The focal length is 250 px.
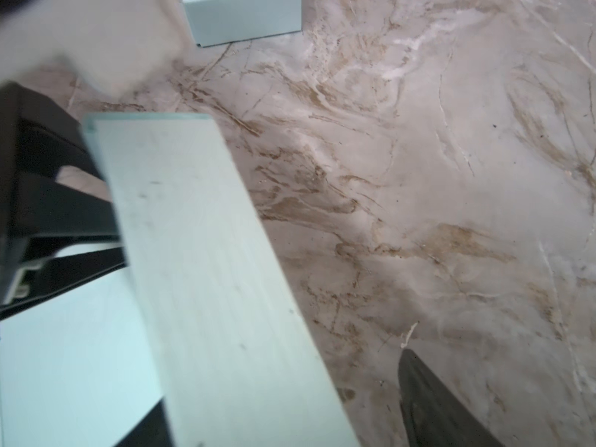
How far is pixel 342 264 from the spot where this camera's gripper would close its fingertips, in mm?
89

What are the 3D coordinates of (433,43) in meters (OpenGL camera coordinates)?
(0.135, 0.167, -0.242)

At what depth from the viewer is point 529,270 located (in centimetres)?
16.9

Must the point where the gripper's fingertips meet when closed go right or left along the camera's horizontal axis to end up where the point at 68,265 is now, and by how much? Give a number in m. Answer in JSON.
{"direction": "left", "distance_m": 0.113}

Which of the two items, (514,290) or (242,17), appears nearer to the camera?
(514,290)

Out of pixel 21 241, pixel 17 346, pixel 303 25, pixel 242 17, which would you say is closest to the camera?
pixel 21 241

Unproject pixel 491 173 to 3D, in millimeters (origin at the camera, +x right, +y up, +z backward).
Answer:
(156, 38, -194)

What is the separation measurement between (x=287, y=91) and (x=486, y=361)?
0.243m

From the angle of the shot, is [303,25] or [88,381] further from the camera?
[303,25]

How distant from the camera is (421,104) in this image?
8.61 inches

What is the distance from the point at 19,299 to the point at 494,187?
28.5 centimetres

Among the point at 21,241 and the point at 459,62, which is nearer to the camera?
the point at 21,241

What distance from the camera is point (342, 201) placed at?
0.627ft

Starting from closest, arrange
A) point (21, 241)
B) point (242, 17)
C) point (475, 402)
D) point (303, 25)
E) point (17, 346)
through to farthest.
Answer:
point (21, 241)
point (475, 402)
point (17, 346)
point (242, 17)
point (303, 25)

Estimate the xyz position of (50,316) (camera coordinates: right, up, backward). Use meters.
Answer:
(-0.161, -0.057, -0.172)

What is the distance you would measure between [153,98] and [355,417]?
0.279 meters

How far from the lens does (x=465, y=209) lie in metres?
0.185

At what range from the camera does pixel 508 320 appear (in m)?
0.160

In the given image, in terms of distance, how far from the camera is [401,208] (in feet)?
0.616

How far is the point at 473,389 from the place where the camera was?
14.8 cm

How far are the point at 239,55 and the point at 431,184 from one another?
0.209 metres

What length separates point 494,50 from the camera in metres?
0.237

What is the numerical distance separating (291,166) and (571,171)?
0.739ft

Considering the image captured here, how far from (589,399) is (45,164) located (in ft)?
1.003

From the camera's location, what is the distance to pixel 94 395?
0.514 feet

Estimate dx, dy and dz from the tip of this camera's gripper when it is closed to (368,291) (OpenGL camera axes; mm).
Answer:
(45, 6, -74)

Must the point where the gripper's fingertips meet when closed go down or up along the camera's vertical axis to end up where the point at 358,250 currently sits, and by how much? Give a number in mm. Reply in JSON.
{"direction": "up", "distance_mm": 32}
